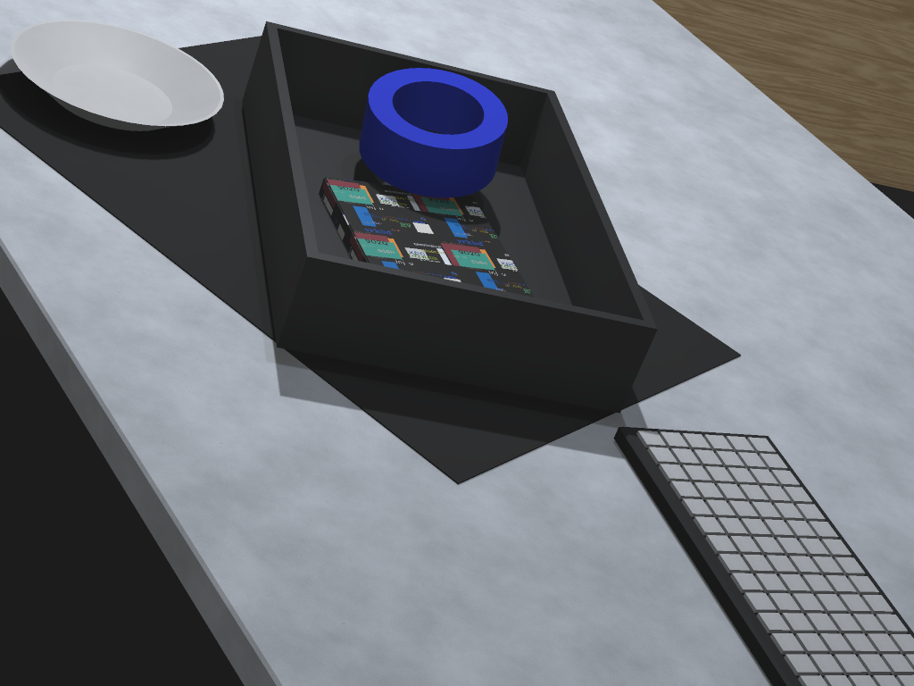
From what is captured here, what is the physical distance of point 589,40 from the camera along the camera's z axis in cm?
206.9

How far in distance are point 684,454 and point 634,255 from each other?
0.321 metres

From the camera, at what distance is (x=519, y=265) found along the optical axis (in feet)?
5.167

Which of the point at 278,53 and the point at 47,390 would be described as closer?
the point at 278,53

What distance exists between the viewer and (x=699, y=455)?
1.392 metres

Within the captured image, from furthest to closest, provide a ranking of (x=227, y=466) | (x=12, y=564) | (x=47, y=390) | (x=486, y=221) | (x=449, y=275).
(x=47, y=390), (x=12, y=564), (x=486, y=221), (x=449, y=275), (x=227, y=466)

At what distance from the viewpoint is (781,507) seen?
1.368 m

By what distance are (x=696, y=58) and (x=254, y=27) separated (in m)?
0.547

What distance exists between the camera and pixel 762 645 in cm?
123.0

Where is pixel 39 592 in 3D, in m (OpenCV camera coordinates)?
(-0.525, 0.314, 2.478)

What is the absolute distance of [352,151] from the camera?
165.1 centimetres

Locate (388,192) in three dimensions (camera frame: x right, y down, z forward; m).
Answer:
(-0.055, -0.120, 1.573)

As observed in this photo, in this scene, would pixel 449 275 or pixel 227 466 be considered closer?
pixel 227 466

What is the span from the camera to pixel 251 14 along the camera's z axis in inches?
72.23

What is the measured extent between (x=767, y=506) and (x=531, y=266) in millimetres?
318

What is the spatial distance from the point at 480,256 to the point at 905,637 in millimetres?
451

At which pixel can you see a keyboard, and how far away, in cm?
[773, 558], 131.0 cm

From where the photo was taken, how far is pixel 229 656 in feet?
3.665
